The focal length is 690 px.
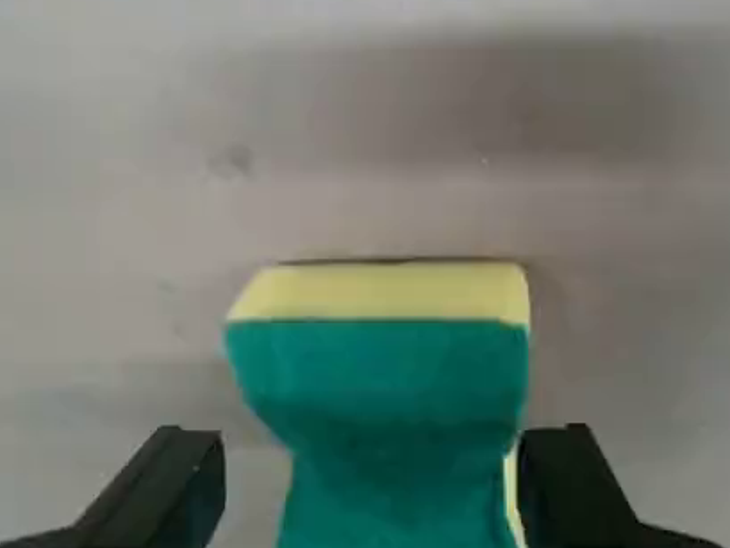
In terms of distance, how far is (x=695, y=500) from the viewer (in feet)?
0.623

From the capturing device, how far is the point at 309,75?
16.2 cm

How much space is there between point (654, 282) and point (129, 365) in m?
0.145

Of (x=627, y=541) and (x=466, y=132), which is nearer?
(x=627, y=541)

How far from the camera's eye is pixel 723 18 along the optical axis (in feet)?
0.465

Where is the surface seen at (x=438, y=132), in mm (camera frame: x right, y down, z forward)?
(18, -34, 163)

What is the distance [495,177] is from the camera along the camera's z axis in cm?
16.4

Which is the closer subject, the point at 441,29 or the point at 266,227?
the point at 441,29

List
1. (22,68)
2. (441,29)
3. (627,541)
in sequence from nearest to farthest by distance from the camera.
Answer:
(627,541) < (441,29) < (22,68)

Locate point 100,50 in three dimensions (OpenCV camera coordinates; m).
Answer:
(-0.064, -0.054, 0.169)

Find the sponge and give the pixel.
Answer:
[381, 379]

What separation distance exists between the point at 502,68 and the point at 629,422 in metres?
0.100

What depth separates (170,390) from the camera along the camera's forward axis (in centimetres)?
20.4

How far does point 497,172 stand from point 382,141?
2.9 cm

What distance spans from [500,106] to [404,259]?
46mm

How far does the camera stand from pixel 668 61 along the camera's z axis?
14.7cm

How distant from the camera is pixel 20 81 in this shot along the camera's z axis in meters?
0.175

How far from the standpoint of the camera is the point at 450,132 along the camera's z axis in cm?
16.2
